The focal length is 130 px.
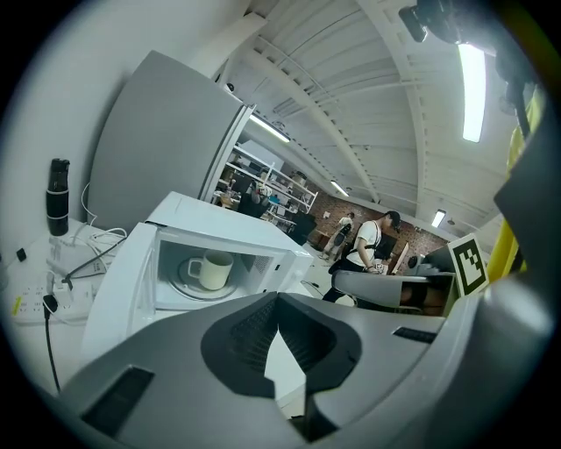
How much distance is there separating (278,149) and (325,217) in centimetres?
299.4

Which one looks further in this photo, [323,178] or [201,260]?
[323,178]

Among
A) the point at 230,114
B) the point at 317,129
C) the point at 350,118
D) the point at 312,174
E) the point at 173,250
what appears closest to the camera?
the point at 173,250

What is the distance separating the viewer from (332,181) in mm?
4114

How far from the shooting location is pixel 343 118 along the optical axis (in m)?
1.808

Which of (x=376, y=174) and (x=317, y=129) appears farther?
(x=376, y=174)

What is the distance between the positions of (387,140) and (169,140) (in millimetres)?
2861

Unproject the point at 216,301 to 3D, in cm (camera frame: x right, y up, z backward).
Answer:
(-17.8, -21.7, -32.0)

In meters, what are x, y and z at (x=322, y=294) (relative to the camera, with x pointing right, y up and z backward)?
(0.783, -1.315, -2.250)

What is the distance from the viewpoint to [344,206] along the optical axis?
15.350 feet

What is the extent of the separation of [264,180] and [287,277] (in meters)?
3.184

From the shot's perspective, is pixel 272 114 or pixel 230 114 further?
pixel 272 114

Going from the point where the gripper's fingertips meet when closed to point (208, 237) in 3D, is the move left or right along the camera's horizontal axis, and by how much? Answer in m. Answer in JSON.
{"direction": "left", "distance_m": 0.150}

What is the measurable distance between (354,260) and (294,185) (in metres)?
3.039

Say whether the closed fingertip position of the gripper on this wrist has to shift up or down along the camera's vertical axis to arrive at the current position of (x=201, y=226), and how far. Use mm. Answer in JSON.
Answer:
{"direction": "up", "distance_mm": 48}

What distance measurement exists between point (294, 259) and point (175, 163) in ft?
1.906

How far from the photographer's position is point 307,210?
452.0cm

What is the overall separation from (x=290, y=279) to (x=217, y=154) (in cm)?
58.7

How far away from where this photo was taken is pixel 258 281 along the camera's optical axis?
1.294ft

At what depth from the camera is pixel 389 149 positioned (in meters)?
1.839

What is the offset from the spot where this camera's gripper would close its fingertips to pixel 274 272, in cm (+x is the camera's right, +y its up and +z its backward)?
(-2.5, -9.6, -28.5)

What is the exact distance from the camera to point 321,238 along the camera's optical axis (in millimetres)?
4753

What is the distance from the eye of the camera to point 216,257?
36.0 centimetres

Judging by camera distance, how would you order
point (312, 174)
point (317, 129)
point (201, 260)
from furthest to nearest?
point (312, 174) > point (317, 129) > point (201, 260)

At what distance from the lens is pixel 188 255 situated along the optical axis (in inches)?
17.02

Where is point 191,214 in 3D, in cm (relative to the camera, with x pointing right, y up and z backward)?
(-21.5, 2.4, -28.4)

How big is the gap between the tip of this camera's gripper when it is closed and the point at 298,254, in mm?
272
